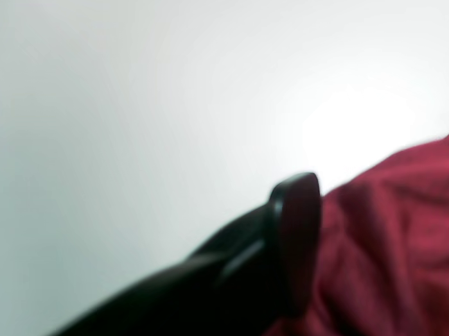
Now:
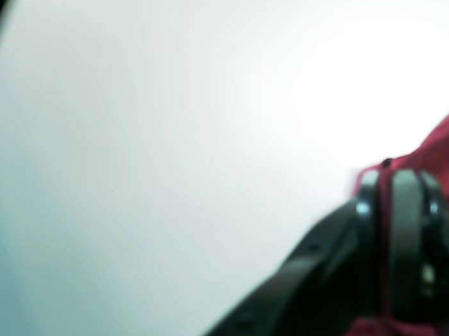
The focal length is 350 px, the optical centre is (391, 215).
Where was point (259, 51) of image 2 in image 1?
[279, 136]
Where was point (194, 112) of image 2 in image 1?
[165, 185]
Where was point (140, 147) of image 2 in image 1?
[66, 208]
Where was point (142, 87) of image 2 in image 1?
[97, 120]
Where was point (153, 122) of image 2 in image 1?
[98, 177]
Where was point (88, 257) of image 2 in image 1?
out of view
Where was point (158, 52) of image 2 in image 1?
[138, 80]
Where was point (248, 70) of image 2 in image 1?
[258, 155]
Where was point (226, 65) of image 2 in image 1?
[229, 137]
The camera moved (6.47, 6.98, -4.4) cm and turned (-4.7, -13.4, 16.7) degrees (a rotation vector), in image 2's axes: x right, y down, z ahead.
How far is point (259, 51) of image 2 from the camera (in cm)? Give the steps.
In image 1: (279, 136)
Lens distortion: small
Without the rotation = (279, 136) rotated by (4.7, 13.4, -16.7) degrees = (341, 134)
Disparity in y = 134 - 51 = 83 px
Pixels from centre = 134 - 215 = -81 px
Depth = (focal length × move down - pixels from centre × move ahead) / disparity = (350 × 6.98 - (-81) × (-4.4)) / 83 = (2443 - 356.4) / 83 = 2086.6 / 83 = 25.1 cm
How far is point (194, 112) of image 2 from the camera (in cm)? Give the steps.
In image 1: (165, 185)
Lens distortion: small
Without the rotation = (165, 185) rotated by (4.7, 13.4, -16.7) degrees = (263, 209)
Disparity in y = 209 - 112 = 97 px
Pixels from centre = 209 - 215 = -6 px
Depth = (focal length × move down - pixels from centre × move ahead) / disparity = (350 × 6.98 - (-6) × (-4.4)) / 97 = (2443 - 26.4) / 97 = 2416.6 / 97 = 24.9 cm
